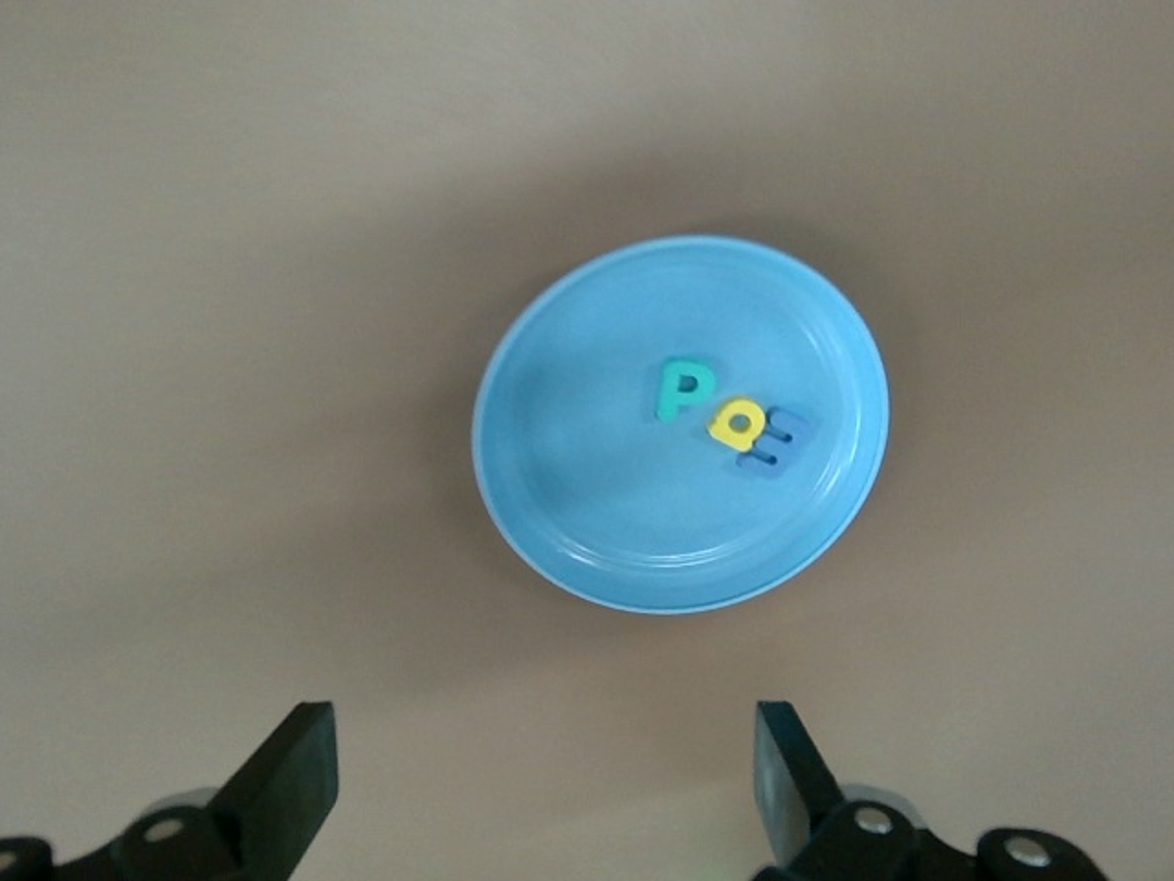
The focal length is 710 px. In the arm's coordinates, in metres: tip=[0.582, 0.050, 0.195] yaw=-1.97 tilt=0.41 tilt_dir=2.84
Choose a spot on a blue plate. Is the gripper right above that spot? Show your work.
Blue plate: at (553, 406)
Spot straight below the gripper: (550, 381)
Error right in the image: about 0.001 m
Error up in the image: about -0.014 m
Image right, in the arm's axes = (cos(yaw), sin(yaw)) = (cos(-1.97), sin(-1.97)) = (-0.389, -0.921)
Image up, in the arm's axes = (-sin(yaw), cos(yaw)) = (0.921, -0.389)
Move = error right * image right + error up * image up = 0.001 * (-0.389, -0.921) + (-0.014) * (0.921, -0.389) = (-0.013, 0.005) m
New position = tip + move = (0.582, 0.050) + (-0.013, 0.005) = (0.569, 0.055) m
Distance to move = sqrt((-0.013)^2 + 0.005^2) = 0.014 m
Lined up (within 0.02 m)? 0.014 < 0.02, so yes
